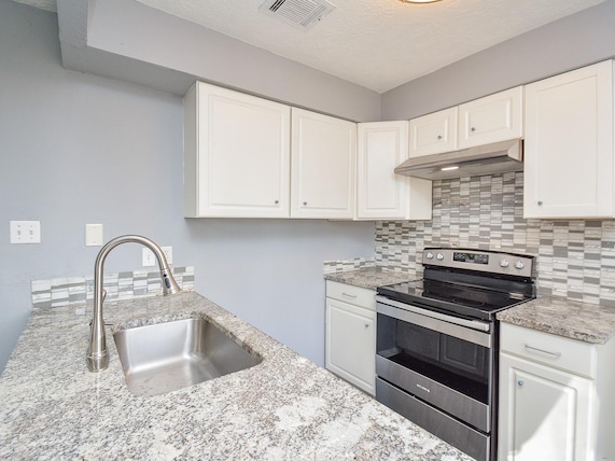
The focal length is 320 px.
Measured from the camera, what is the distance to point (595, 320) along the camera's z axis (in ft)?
4.51

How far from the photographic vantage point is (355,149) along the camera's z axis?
239cm

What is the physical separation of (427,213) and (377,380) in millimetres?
1233

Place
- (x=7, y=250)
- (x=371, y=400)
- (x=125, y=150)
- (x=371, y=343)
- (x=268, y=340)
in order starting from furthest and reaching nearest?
(x=371, y=343)
(x=125, y=150)
(x=7, y=250)
(x=268, y=340)
(x=371, y=400)

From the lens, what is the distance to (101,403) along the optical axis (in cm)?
75

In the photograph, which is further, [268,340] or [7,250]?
[7,250]

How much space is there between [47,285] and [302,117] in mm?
1675

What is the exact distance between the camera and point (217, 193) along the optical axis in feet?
5.77

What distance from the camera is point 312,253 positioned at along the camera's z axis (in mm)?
2498

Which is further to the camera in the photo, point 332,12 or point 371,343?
point 371,343

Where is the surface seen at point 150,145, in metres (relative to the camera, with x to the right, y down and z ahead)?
(-0.89, -0.48, 1.81)

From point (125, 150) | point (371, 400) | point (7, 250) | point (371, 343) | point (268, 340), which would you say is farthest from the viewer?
point (371, 343)

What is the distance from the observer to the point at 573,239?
5.64 feet

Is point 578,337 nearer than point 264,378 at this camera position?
No

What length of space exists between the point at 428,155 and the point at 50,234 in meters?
2.19

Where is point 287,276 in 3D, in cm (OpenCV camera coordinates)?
(-15, 34, 237)

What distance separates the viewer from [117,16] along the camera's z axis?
1.43 m

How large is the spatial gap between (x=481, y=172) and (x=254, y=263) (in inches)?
64.0

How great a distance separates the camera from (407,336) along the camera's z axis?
6.30 feet

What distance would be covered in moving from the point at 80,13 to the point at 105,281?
3.96ft

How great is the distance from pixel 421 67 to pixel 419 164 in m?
0.64

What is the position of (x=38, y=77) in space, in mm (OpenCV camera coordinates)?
(-1276, -729, 1523)

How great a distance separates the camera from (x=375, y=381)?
207cm
